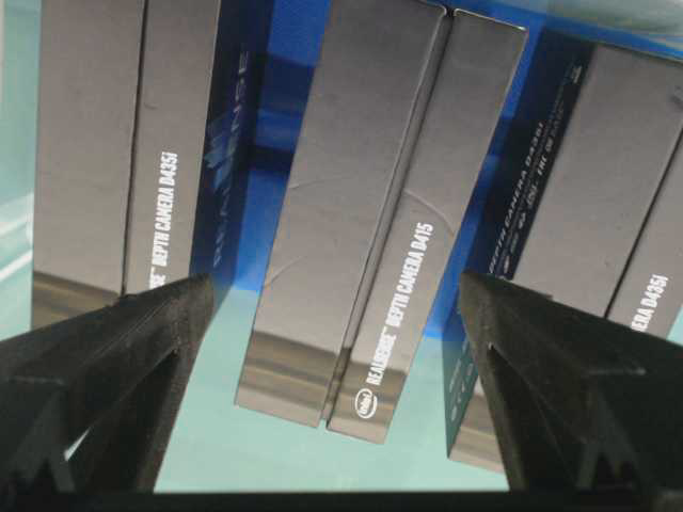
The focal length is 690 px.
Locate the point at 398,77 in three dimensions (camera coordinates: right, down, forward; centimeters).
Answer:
(1.7, -5.3, 19.6)

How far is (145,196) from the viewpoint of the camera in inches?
8.60

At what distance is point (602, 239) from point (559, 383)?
0.115 meters

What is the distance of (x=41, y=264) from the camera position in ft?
0.754

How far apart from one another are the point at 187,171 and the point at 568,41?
0.416 feet

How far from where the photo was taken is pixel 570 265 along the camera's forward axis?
0.210 meters

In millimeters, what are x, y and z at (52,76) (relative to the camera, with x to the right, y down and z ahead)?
(-85, -57, 208)

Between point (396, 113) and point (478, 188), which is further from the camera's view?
point (478, 188)

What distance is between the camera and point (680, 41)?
0.235m

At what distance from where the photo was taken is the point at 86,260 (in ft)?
0.748

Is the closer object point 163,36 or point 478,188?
point 163,36

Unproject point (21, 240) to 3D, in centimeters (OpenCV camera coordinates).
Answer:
(-13.9, -1.1, 30.6)

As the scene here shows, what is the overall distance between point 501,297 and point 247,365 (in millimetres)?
126

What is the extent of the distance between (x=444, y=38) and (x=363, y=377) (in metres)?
0.110

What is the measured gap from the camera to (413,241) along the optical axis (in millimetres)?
214

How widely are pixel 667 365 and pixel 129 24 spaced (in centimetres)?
17.1

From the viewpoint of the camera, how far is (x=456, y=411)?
0.807ft

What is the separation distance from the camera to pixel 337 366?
23.4cm

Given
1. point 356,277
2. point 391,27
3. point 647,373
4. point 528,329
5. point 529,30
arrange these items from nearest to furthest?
point 647,373
point 528,329
point 391,27
point 356,277
point 529,30

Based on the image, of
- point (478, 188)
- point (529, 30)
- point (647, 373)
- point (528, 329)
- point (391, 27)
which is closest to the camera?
point (647, 373)

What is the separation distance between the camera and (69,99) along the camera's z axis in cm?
21.0

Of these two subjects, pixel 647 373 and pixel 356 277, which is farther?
pixel 356 277
